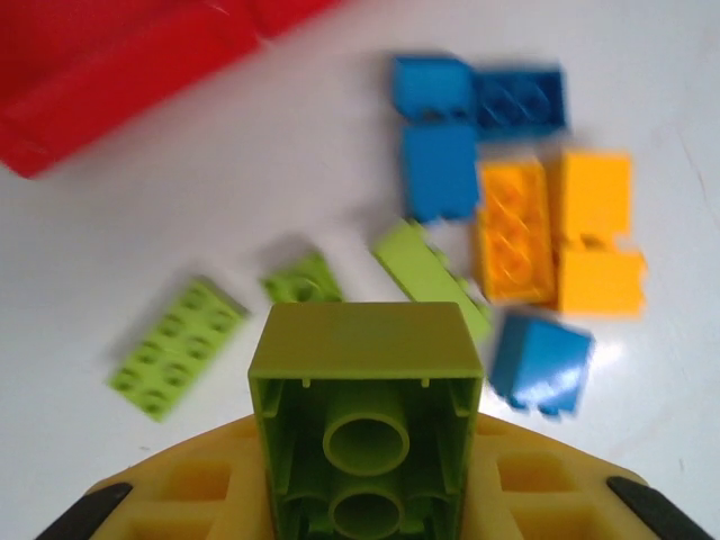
**Question:** How far does the lime green lego near (360, 411) lie from the point of view of this shot in centimetres? Round it. Answer in a sentence.
**Answer:** In camera coordinates, the lime green lego near (360, 411) has a depth of 7 centimeters.

**Question:** Is the surface at (164, 397) further away from the camera than the surface at (642, 317)?
**Answer:** nope

**Question:** Along the viewing direction, how far away is the surface at (678, 236) in centimetres? Round it. Answer in a sentence.
**Answer:** The distance from the camera to the surface at (678, 236) is 24 centimeters.

**Question:** camera to the surface at (522, 19) distance pls
Use centimetres. Round it. Answer in a sentence.
**Answer:** The surface at (522, 19) is at a depth of 23 centimeters.

